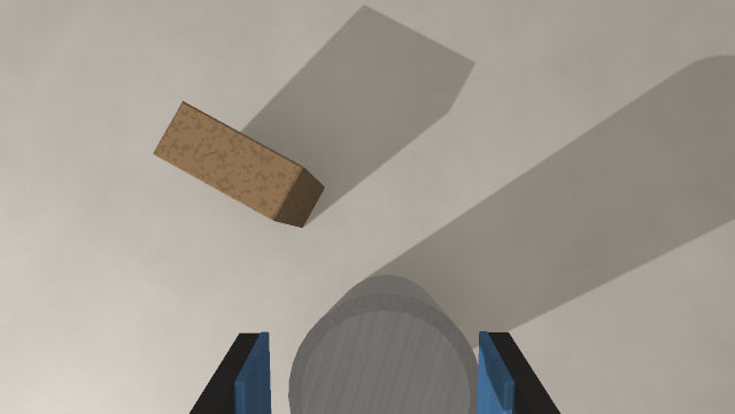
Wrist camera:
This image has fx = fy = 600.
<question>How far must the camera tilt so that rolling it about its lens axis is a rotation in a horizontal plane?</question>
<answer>5 deg</answer>
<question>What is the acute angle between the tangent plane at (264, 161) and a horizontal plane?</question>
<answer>0 deg</answer>
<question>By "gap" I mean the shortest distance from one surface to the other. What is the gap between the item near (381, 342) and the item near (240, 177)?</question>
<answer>3.8 centimeters</answer>
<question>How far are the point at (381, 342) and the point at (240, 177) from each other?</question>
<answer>9.4 centimeters</answer>
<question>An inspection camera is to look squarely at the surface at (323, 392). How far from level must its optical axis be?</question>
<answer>90 deg</answer>
